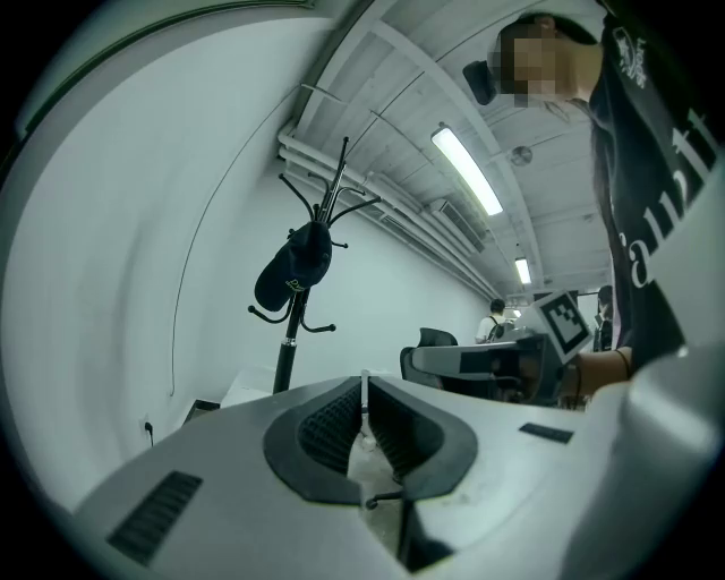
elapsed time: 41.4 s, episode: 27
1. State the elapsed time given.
41.4 s
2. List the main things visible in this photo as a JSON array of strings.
["coat rack", "cap", "person in a dark shirt", "ceiling lights", "pipes", "office chair", "black and white marker", "gripper", "wall"]
3. Estimate the camera's range to the cap near (295,269). (in centimeters)
40 centimetres
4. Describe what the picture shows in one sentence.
A fisheye view over a gripper shows a white room with a cap hanging on a black coat rack, a person in a dark printed shirt at the right, and other people in the background.
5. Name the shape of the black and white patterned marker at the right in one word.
Square
6. How far back from the lens is the point at (339,334), in centimeters?
180 centimetres
7. Tell me the distance from the camera to the point at (474,322). (in centimeters)
348 centimetres
